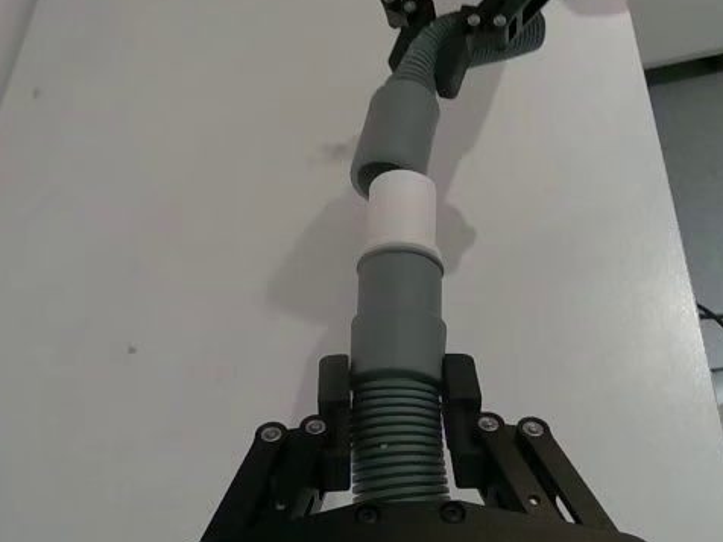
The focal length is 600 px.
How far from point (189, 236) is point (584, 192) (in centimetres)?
23.8

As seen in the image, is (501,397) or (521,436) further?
(501,397)

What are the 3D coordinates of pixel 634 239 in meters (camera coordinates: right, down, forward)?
(0.146, -0.017, 0.317)

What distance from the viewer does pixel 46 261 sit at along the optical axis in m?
0.394

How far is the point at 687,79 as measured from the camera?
48.45 inches

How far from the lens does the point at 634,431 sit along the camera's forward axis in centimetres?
27.3

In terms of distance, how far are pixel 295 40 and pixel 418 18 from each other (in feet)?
0.679

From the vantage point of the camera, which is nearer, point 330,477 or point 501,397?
point 330,477

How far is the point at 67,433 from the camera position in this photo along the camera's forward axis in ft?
1.090

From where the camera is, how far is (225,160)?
39.7cm

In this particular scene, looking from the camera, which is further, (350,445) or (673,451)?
(673,451)

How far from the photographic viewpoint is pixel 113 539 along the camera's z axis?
0.975 ft

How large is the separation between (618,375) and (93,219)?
0.337 m

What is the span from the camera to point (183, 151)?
410mm

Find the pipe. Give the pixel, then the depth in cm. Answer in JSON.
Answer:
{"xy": [398, 448], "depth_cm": 15.5}

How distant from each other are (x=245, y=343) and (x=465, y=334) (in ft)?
0.404

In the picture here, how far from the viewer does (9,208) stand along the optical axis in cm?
42.1

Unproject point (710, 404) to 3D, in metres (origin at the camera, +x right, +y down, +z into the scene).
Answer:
(0.165, 0.063, 0.274)
